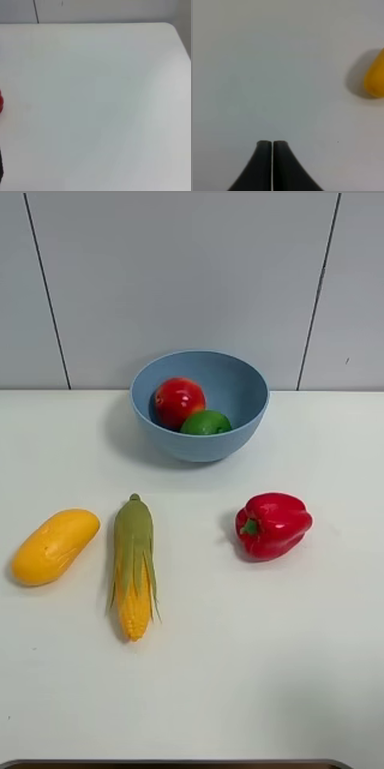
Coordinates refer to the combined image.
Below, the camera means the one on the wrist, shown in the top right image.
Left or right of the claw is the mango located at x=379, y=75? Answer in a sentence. To line up with the mango located at x=379, y=75, the gripper must shift right.
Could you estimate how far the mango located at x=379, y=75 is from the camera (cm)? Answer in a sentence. The mango located at x=379, y=75 lies at roughly 33.3 cm from the camera.
